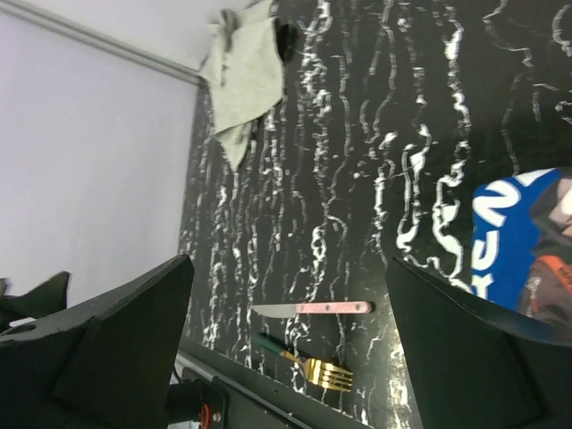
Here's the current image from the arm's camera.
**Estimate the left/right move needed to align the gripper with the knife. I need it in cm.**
6.5 centimeters right

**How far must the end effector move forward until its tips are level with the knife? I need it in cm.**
8.4 centimeters

